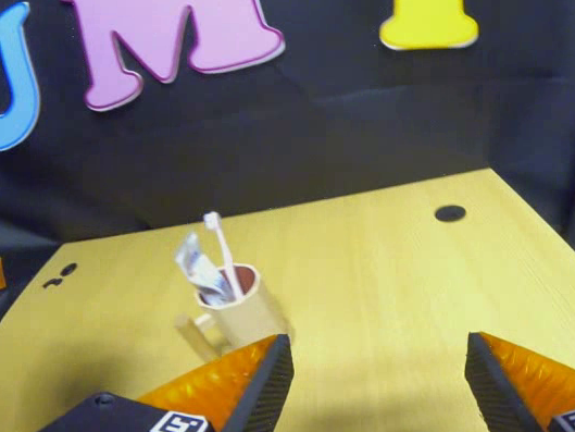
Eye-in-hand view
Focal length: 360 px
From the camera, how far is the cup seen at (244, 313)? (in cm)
Approximately 34.6 cm.

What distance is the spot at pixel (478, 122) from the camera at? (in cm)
54.1 cm or so.

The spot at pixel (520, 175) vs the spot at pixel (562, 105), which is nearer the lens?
The spot at pixel (562, 105) is closest.

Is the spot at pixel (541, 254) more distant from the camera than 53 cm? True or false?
False

